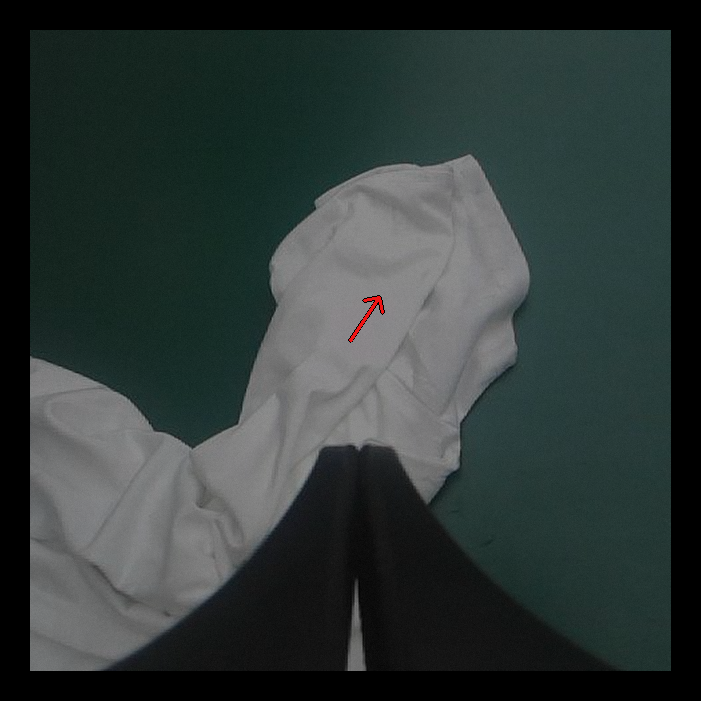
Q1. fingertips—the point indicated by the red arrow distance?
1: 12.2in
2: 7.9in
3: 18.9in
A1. 1

